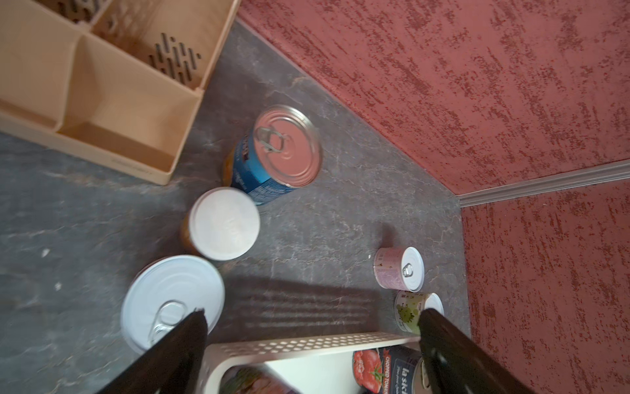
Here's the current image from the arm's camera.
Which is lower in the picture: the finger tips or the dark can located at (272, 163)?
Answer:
The finger tips
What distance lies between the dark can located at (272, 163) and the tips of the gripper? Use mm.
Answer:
153 mm
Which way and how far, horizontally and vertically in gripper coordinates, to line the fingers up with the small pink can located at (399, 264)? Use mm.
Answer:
Right by 155 mm / down by 195 mm
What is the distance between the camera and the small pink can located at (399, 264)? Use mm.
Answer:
397 mm
